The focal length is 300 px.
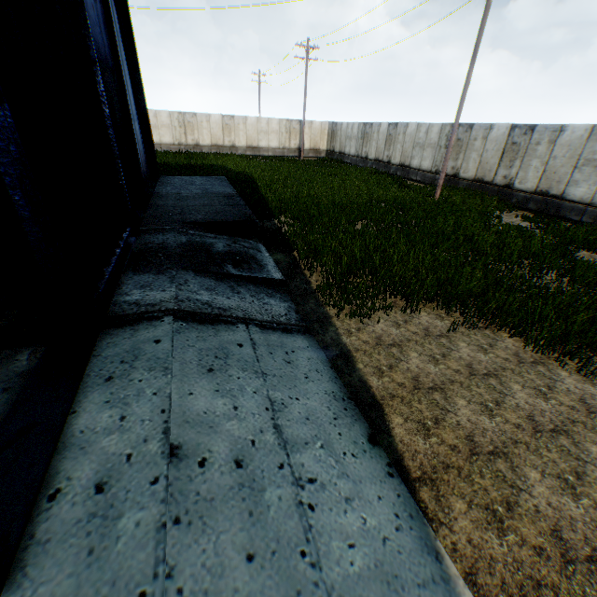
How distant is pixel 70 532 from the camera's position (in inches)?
77.6

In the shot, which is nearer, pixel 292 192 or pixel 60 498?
pixel 60 498

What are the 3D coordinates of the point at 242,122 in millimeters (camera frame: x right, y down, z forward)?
(-5896, -18371, 31188)

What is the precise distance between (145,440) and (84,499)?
0.52 m

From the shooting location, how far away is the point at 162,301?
452 cm

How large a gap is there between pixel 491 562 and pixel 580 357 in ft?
12.4

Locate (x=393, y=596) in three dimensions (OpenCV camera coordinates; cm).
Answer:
(67, 212, 212)

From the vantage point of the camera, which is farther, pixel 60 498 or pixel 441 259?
pixel 441 259

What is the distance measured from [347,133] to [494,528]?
3353 cm

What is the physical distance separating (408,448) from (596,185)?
50.8 feet

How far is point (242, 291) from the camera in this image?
18.6 feet

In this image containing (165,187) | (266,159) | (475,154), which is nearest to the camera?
(165,187)

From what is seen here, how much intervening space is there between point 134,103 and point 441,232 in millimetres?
12698

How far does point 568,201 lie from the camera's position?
13.2 m

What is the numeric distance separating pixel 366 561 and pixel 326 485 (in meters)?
0.59

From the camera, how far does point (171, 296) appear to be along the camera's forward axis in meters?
4.67

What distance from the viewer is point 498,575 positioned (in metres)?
2.43

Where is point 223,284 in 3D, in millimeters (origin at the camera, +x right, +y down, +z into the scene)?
(-1427, -275, 5672)

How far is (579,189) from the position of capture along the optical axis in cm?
1280

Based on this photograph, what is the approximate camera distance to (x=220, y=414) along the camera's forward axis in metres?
2.99

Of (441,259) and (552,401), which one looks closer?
(552,401)

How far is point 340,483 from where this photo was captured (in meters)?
2.77

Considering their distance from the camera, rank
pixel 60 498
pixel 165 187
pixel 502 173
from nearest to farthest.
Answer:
pixel 60 498, pixel 165 187, pixel 502 173
